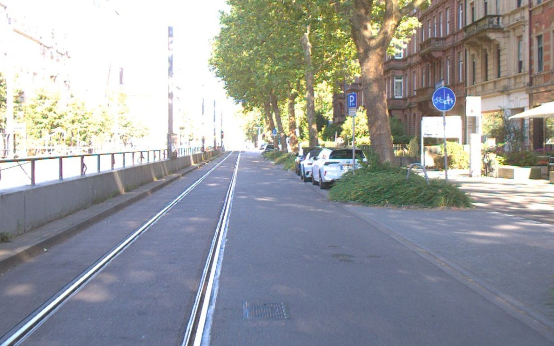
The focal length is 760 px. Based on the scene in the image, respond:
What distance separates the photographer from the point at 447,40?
5952 cm

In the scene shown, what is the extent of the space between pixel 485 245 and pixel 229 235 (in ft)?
13.3

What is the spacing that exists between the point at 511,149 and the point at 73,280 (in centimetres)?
3336

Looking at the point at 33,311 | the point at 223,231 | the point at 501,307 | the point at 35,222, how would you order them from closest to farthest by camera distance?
the point at 33,311
the point at 501,307
the point at 35,222
the point at 223,231

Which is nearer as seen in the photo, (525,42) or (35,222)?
(35,222)

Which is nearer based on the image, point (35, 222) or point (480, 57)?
point (35, 222)

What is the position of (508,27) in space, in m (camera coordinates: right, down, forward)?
(13.99, -8.41, 45.90)

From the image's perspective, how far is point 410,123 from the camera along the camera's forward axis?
73.4 m

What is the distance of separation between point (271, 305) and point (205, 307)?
0.63 m

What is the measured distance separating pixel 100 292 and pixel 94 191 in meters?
9.72

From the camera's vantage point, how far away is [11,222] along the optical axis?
11.1 metres

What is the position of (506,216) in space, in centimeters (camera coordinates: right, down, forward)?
(456, 82, 1519)

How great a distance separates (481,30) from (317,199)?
30.1m

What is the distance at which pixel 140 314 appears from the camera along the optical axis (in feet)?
22.2

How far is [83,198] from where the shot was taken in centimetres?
1617

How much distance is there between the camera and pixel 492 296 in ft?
26.4

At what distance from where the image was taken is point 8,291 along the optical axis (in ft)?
25.6

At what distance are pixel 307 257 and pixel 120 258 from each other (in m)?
2.48

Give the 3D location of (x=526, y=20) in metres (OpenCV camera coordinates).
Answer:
(14.29, -8.32, 43.57)

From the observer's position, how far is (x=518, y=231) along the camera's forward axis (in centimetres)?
1274

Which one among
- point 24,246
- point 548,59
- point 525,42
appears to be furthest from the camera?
point 525,42

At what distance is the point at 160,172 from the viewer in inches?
1232

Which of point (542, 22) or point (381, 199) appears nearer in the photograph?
point (381, 199)
